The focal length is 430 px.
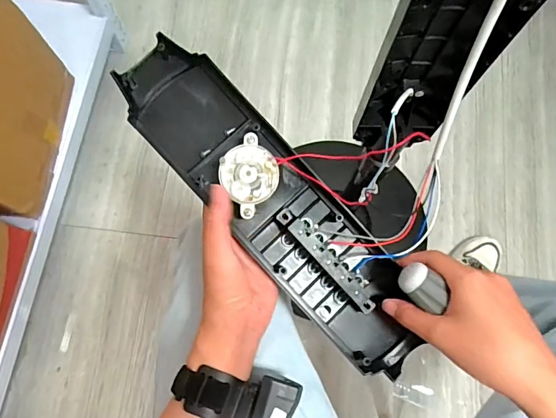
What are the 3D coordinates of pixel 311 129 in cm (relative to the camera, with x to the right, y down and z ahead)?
(8.3, -20.0, 108.5)

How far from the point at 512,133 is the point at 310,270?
0.93m

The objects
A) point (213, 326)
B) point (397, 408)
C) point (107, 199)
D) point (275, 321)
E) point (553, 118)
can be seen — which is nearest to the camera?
point (213, 326)

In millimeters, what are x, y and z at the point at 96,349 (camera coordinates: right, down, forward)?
(-390, 300, 929)

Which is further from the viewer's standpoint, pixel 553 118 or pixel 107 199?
pixel 553 118

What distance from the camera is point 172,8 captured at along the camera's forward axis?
1164mm

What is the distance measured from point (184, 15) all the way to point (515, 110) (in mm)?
902

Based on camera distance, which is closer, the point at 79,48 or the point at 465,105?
the point at 79,48

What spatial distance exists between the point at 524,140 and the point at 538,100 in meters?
0.14

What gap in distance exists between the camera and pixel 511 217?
1.03 m

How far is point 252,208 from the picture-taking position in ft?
1.22

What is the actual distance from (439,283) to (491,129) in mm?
903

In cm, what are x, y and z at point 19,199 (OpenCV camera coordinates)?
(-46.7, -1.8, 78.3)

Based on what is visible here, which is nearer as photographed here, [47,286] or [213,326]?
[213,326]

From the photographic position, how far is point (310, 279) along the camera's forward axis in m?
0.40

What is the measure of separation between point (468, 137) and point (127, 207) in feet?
2.76

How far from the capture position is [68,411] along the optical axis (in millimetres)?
900

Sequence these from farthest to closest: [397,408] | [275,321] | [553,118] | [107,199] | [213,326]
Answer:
[553,118]
[107,199]
[397,408]
[275,321]
[213,326]

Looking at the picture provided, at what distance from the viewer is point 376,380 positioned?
921 mm

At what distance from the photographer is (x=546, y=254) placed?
100.2 cm

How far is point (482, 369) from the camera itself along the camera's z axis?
1.007 ft

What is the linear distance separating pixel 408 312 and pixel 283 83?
86.3 centimetres

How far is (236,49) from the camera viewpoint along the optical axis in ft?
3.67
